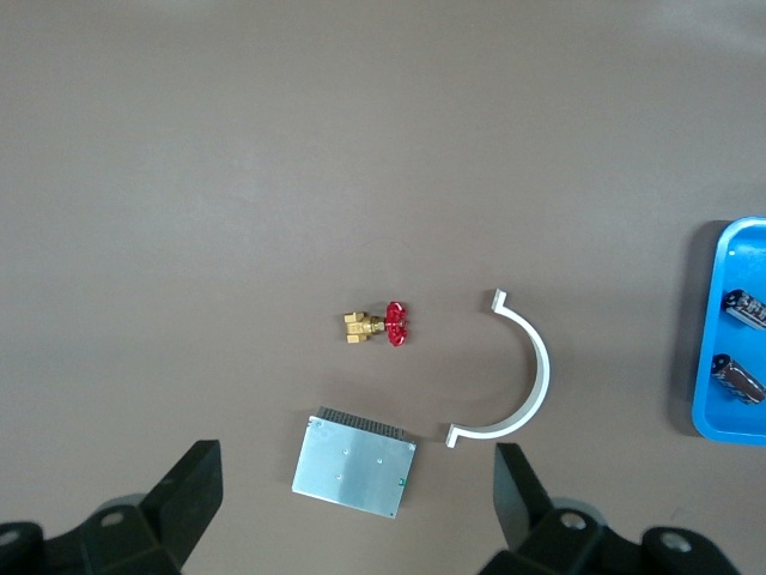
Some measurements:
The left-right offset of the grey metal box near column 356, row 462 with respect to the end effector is 3 cm left.
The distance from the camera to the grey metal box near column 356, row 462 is 55 cm.
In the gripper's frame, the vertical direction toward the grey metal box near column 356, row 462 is down.
